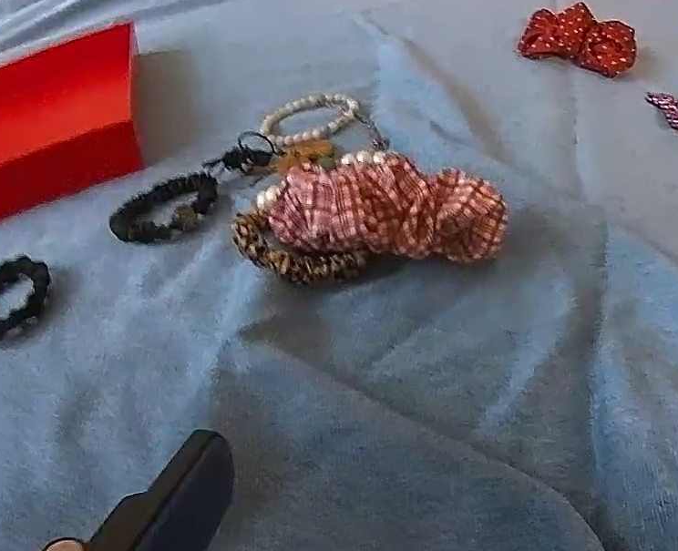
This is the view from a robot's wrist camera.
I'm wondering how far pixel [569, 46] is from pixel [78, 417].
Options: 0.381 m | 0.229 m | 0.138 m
0.381 m
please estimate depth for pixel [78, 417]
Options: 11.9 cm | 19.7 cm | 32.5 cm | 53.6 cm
19.7 cm
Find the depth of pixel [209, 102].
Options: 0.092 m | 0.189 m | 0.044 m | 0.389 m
0.389 m
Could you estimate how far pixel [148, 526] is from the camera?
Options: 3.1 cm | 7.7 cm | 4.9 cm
7.7 cm
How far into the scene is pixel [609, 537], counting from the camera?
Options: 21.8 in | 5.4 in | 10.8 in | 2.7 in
5.4 in
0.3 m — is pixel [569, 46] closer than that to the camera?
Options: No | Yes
No
